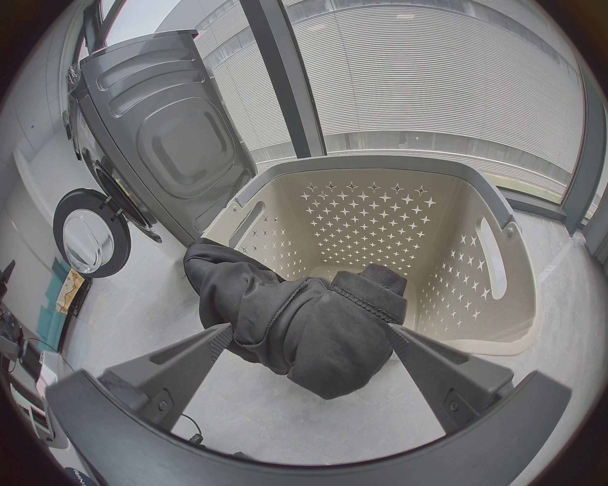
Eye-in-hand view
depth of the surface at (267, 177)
roughly 30.2 centimetres

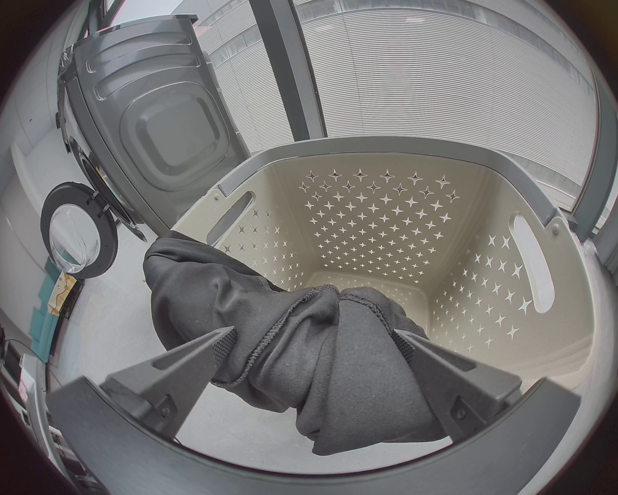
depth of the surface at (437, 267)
roughly 28.4 centimetres

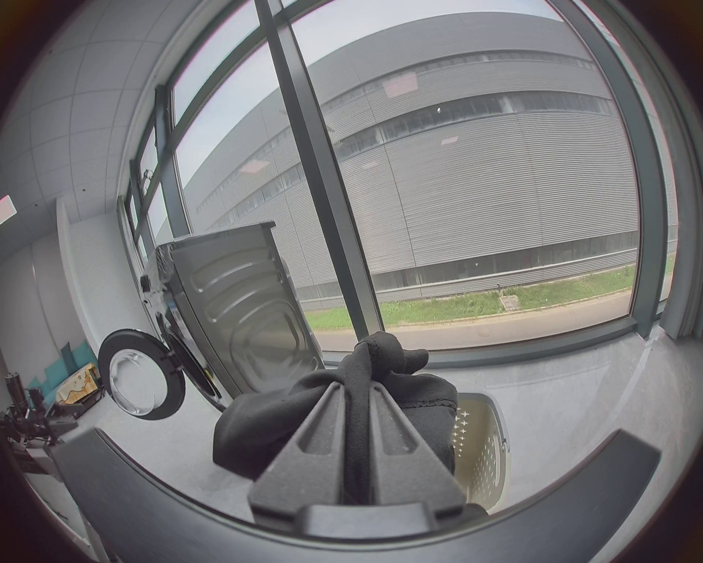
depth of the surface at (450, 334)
roughly 80.0 centimetres

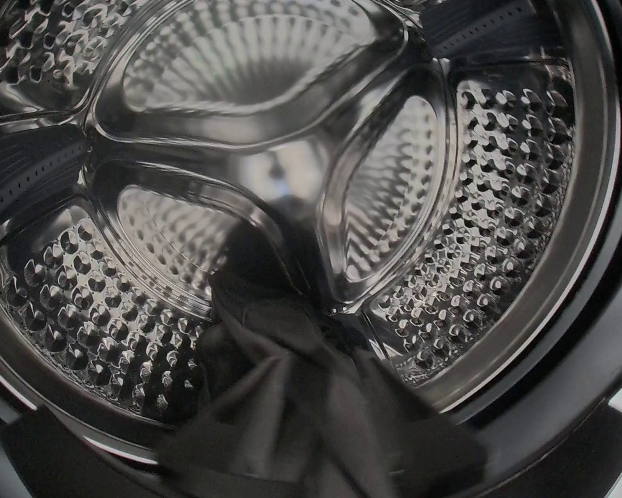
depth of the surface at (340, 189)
roughly 22.3 centimetres

